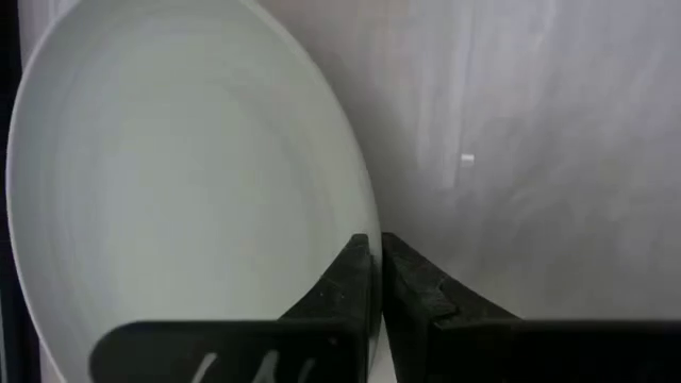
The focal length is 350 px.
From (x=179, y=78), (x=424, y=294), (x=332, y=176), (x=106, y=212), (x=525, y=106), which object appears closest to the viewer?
(x=424, y=294)

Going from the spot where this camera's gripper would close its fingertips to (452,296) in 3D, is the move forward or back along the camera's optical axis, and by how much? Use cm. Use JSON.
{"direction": "back", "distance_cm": 4.3}

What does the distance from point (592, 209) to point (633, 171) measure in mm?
13

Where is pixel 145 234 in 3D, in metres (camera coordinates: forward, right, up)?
(0.161, -0.093, -0.019)

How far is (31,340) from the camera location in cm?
22.6

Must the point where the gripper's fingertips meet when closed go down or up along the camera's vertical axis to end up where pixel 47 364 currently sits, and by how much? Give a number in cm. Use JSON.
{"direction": "down", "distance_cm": 9.1}

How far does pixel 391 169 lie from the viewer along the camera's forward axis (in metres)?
0.113

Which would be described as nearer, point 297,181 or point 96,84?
point 297,181

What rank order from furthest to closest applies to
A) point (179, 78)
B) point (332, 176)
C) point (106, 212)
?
1. point (106, 212)
2. point (179, 78)
3. point (332, 176)

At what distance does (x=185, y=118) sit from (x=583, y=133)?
13.9cm

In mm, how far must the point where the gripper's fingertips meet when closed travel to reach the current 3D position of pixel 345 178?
27

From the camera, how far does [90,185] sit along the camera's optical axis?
0.168m

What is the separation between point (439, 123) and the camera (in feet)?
0.345

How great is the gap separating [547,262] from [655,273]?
2.4 centimetres

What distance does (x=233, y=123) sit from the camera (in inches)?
5.19

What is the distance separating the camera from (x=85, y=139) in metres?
0.163

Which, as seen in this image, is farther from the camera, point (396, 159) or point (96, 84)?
point (96, 84)

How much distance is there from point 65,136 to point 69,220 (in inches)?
1.65

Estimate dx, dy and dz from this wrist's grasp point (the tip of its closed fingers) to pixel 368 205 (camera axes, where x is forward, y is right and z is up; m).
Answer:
(0.001, -0.002, 0.016)

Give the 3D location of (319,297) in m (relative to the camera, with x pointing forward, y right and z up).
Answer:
(0.067, -0.005, -0.020)

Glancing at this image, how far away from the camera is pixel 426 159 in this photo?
0.108 m

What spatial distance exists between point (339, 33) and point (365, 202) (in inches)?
2.29

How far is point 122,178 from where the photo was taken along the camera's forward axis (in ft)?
0.530

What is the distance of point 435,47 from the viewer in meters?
0.104

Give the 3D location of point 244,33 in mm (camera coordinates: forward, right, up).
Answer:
(120, -35, 57)

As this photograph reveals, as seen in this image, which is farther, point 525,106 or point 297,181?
point 297,181
